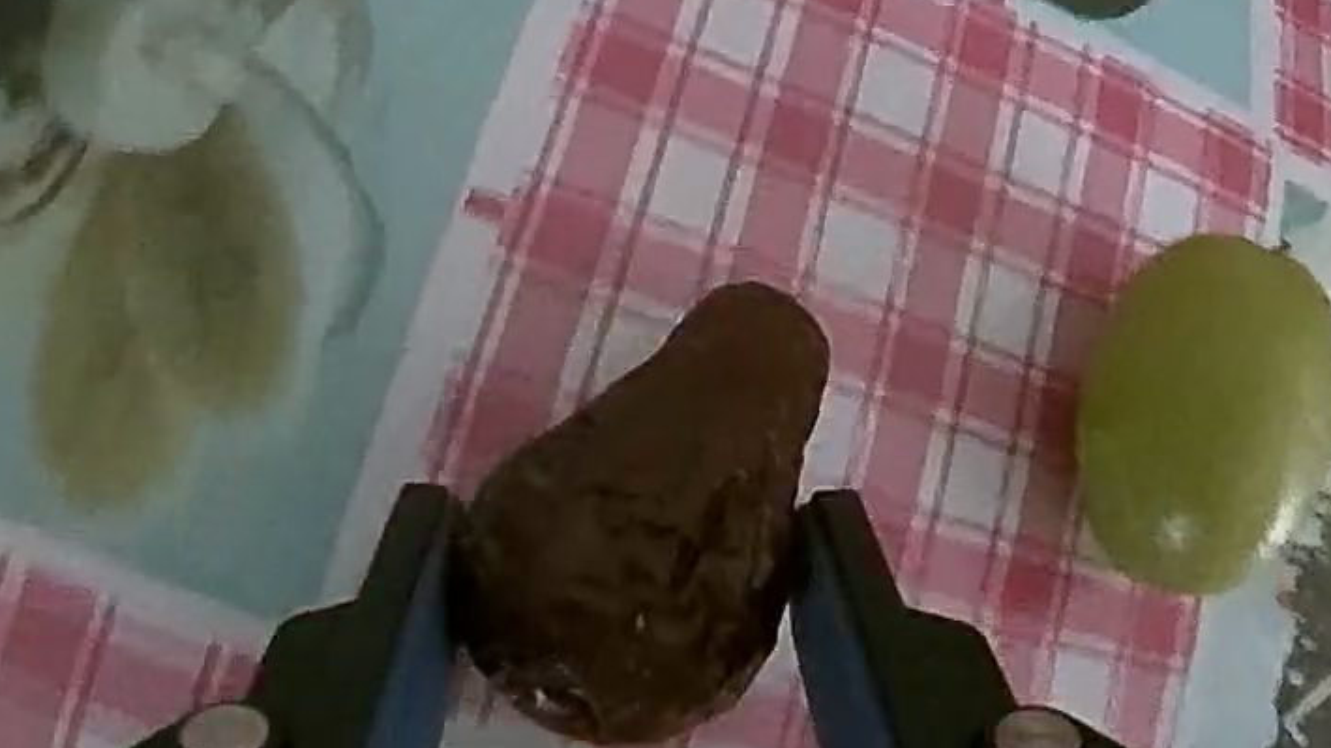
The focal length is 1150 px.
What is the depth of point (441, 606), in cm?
10.2
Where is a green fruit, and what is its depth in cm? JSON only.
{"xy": [1210, 411], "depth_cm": 13.3}
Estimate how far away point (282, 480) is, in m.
0.134
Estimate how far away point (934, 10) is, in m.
0.178
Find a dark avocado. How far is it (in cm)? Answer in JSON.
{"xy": [643, 548], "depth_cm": 10.0}
